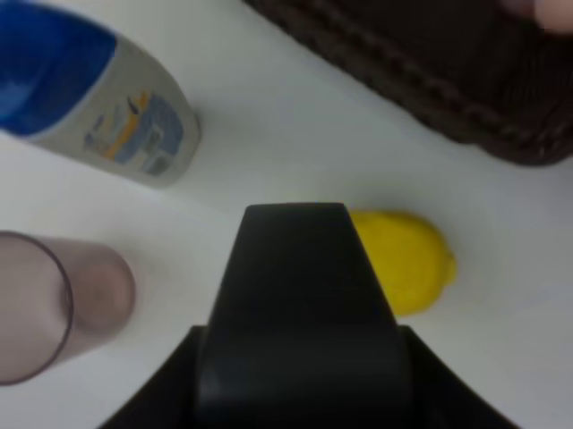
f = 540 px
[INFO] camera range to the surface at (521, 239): 0.33 meters
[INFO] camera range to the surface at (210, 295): 0.34 meters
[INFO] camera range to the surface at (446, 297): 0.33 meters
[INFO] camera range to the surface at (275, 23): 0.35 meters
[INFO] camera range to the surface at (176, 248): 0.34 meters
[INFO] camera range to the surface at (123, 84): 0.24 meters
